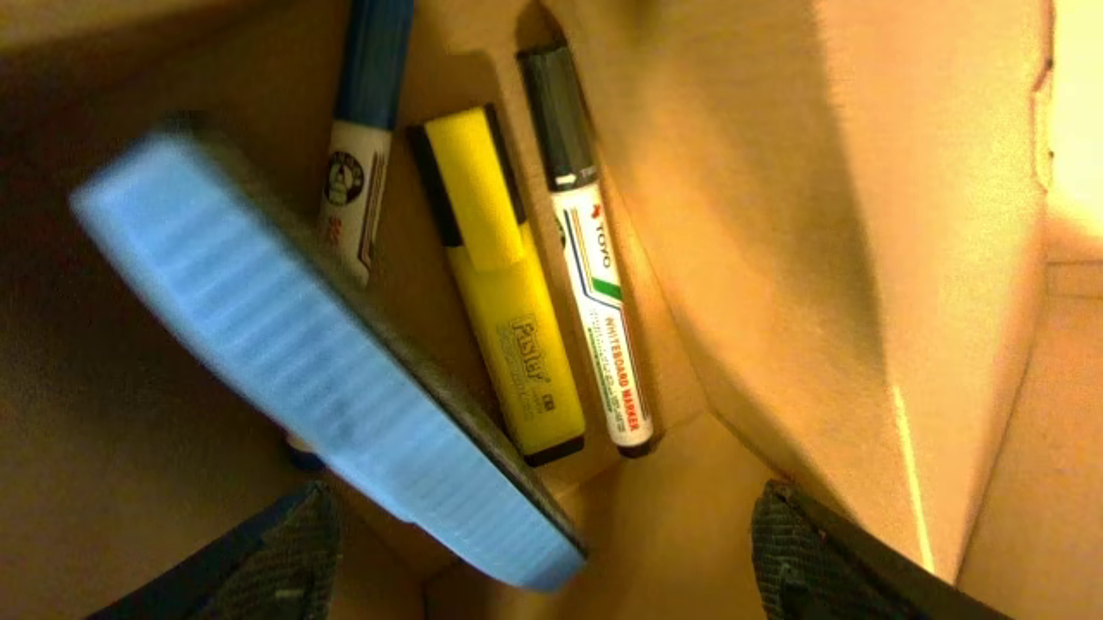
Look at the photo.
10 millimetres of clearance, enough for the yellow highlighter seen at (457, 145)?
No.
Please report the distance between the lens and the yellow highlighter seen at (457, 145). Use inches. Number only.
5.8
